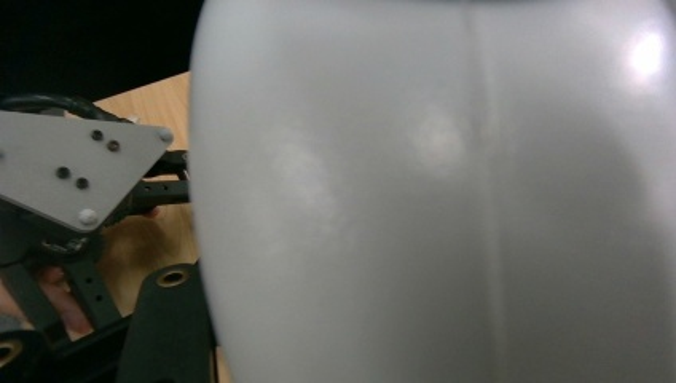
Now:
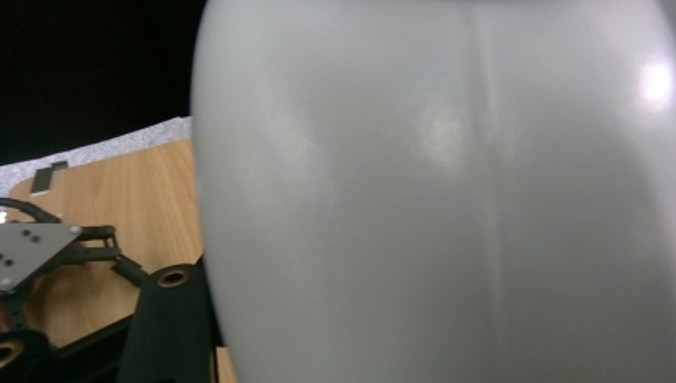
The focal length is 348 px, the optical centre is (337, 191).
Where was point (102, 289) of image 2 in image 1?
[181, 245]
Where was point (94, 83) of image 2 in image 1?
[68, 39]
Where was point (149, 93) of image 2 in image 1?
[133, 49]
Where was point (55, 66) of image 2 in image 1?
[15, 17]
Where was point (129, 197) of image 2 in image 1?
[180, 131]
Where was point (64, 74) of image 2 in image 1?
[29, 27]
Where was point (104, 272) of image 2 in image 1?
[178, 224]
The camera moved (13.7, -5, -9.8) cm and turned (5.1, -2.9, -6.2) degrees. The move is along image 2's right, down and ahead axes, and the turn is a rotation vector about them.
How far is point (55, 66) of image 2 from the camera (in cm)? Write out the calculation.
Same point in image 1: (15, 17)
Lens distortion: small
With the camera's turn undone = (15, 17) rotated by (-5.1, 2.9, 6.2) degrees = (76, 31)
Parallax in y = 31 − 66 = -35 px
Pixels from centre = 31 − 191 = -160 px
Depth = (focal length × move down − pixels from centre × move ahead) / parallax = (348 × (-5) − (-160) × (-9.8)) / (-35) = (-1740 − 1568) / (-35) = -3308 / (-35) = 94.5 cm
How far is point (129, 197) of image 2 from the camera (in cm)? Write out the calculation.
Same point in image 1: (180, 131)
Lens distortion: small
With the camera's turn undone = (180, 131) rotated by (-5.1, 2.9, 6.2) degrees = (208, 148)
Parallax in x = 208 − 129 = 79 px
Pixels from centre = 208 − 337 = -129 px
Depth = (focal length × move right − pixels from centre × move ahead) / parallax = (348 × 13.7 − (-129) × (-9.8)) / 79 = (4767.6 − 1264.2) / 79 = 3503.4 / 79 = 44.3 cm
